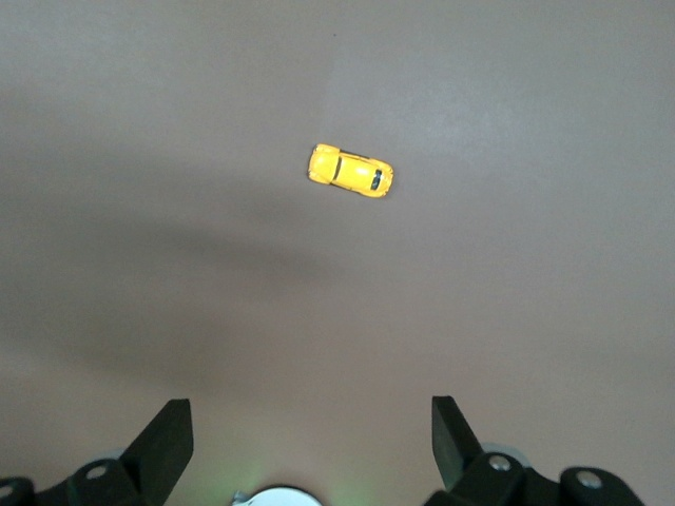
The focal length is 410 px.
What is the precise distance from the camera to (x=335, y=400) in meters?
0.61

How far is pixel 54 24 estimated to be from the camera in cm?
50.9

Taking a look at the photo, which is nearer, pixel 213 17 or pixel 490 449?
pixel 213 17

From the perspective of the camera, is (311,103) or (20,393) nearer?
(311,103)

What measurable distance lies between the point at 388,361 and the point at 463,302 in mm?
136

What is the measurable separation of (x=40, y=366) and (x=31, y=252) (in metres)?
0.18

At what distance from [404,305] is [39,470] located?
2.181ft

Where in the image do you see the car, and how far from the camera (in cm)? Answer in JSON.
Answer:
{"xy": [351, 172], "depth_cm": 49.5}

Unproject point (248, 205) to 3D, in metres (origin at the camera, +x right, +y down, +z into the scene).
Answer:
(-0.123, -0.067, 0.548)

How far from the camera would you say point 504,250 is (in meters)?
0.54

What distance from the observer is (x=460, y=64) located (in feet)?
1.62

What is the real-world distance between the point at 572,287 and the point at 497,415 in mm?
217

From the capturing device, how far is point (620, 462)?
60.7 centimetres

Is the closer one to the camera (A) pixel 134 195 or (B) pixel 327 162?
(B) pixel 327 162

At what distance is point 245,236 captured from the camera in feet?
1.83

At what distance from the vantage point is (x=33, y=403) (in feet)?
2.11

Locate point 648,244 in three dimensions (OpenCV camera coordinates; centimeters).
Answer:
(40.5, -1.4, 53.0)

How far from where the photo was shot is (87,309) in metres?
0.60
